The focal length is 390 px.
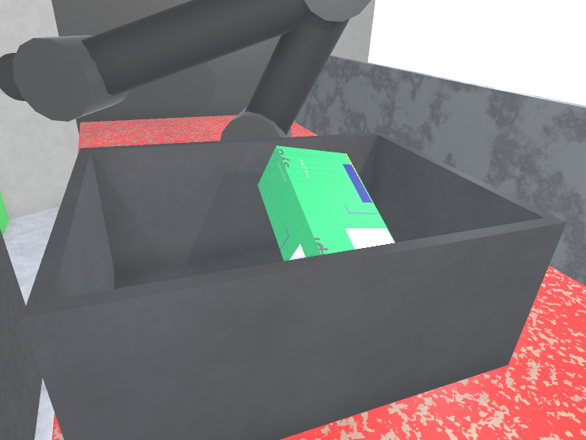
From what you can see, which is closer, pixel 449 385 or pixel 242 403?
pixel 242 403

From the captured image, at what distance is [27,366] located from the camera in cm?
130.2

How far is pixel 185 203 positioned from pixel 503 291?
377mm

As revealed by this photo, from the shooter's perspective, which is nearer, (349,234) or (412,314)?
(412,314)

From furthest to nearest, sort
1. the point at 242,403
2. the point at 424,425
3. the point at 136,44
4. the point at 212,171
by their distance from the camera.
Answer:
the point at 136,44 → the point at 212,171 → the point at 424,425 → the point at 242,403

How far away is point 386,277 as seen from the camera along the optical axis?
28.6cm

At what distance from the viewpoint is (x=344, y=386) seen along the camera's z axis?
0.327m

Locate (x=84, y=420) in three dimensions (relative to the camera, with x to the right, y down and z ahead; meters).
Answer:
(-0.131, 0.126, 0.247)

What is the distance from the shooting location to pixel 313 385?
12.30 inches

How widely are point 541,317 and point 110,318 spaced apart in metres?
0.491

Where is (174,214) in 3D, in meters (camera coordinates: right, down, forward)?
(-0.154, -0.007, 0.514)

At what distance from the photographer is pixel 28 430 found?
47.45 inches

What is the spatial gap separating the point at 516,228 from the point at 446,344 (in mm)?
120

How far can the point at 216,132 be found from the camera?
1178mm

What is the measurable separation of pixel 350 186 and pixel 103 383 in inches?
11.94

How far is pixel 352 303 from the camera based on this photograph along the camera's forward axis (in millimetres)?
286

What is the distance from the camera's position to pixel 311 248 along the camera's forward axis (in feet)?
1.209
